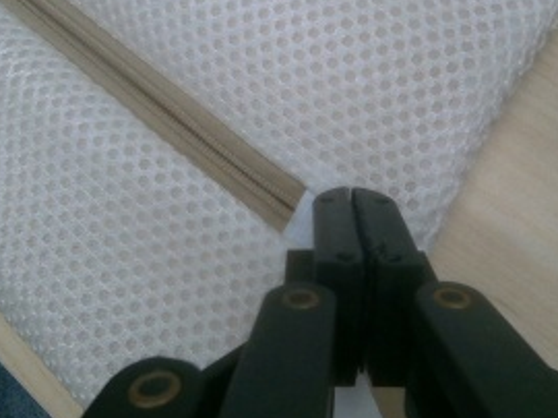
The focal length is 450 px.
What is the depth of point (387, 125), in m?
0.097
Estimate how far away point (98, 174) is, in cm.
10.1
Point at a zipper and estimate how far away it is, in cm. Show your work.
Pixel: (129, 81)
Endpoints: (109, 89), (135, 57)
Span in pixels = sqrt((135 - 109)^2 + (89 - 57)^2) = 41 px
Physical span ≈ 1.0 cm
Distance from the camera = focal length * physical span / span in pixels = 450 * 1.0 / 41 = 11.0 cm
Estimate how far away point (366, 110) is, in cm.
9.8
